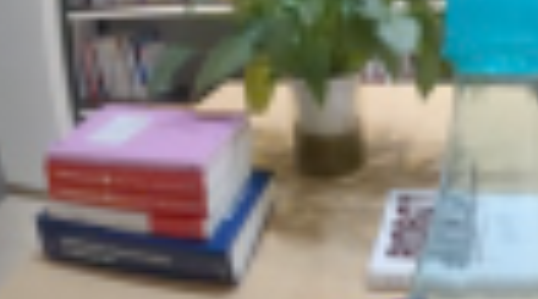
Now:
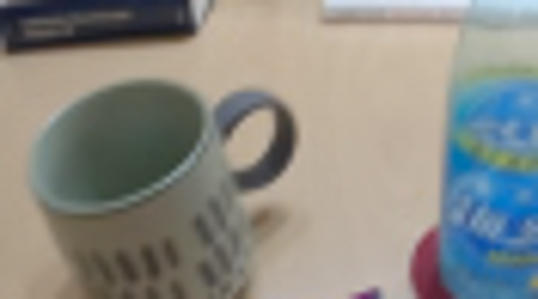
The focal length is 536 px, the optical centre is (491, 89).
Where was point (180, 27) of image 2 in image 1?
[221, 279]
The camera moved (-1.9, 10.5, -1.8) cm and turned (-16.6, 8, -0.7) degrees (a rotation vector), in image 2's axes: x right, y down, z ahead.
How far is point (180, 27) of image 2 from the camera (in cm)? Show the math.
In image 1: (221, 279)
Lens distortion: too large to triangulate
Depth by eye ≈ 43.1 cm
